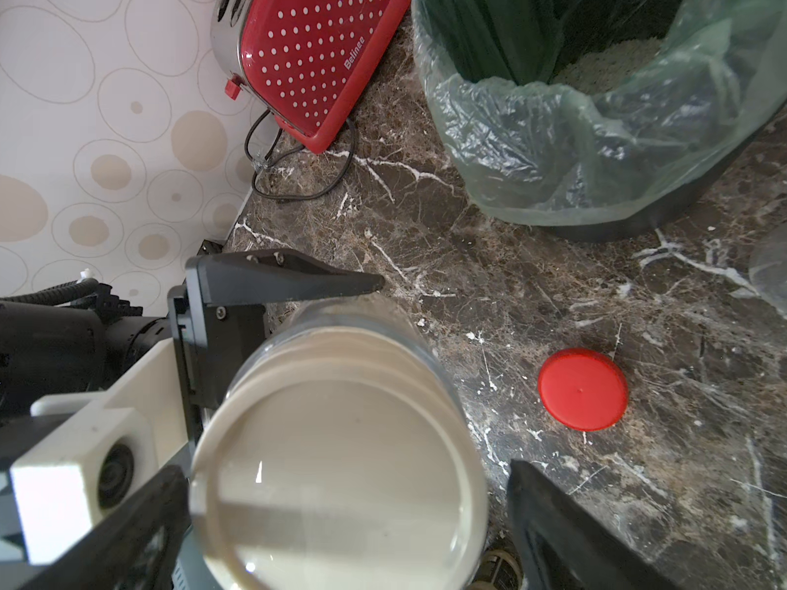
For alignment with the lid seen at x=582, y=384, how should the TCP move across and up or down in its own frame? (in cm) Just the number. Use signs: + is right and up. 21.2, -11.4
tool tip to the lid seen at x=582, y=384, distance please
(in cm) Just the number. 29.6
